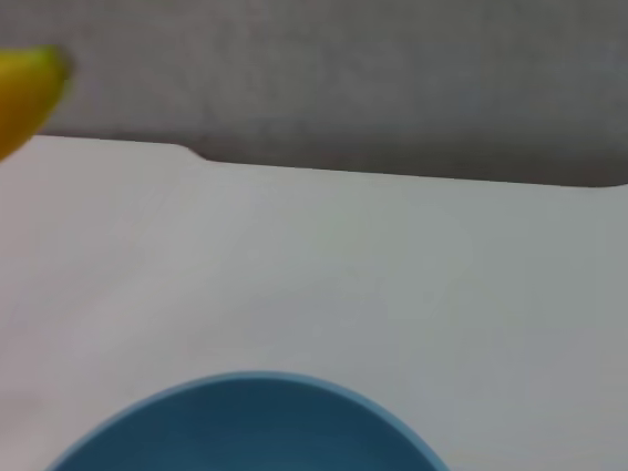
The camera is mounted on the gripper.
The surface at (589,70) lies at roughly 18.5 inches from the camera.
The camera sees the surface at (520,470) at a depth of 12.1 inches.
distance from the surface at (280,50) to the surface at (65,277) is roughly 9.6 inches
Relative to the camera, the surface at (280,50) sits at a depth of 21.7 inches.
In the depth comparison of the surface at (65,277) and the surface at (80,420), the closer one is the surface at (80,420).
The surface at (195,347) lies at roughly 16.2 inches from the camera.
